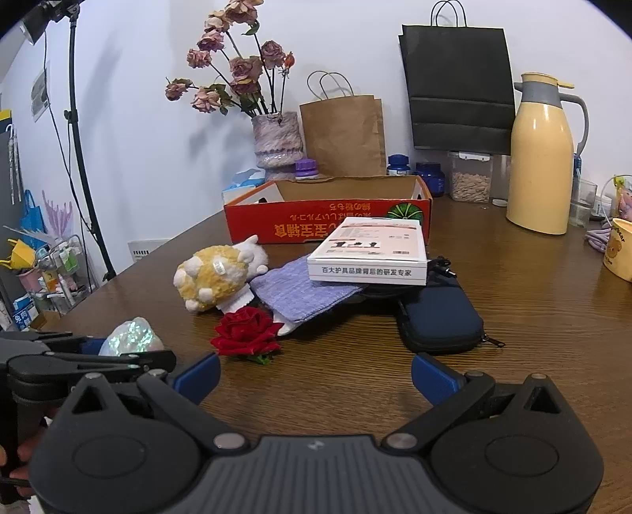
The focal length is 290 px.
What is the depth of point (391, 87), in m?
0.619
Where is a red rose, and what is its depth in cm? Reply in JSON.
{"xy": [247, 331], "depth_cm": 23.1}
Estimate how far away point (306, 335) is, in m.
0.263
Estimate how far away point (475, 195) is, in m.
0.604
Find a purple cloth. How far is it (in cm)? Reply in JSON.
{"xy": [286, 290], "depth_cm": 26.7}
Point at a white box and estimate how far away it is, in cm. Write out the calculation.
Pixel: (365, 248)
Endpoints: (317, 248), (425, 252)
Span in pixels = sqrt((425 - 317)**2 + (252 - 248)**2) = 108 px
Actual span ~ 9.3 cm
Distance = focal length * actual span / span in pixels = 290 * 9.3 / 108 = 25.0 cm
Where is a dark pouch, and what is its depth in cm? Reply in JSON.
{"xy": [437, 320], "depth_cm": 22.1}
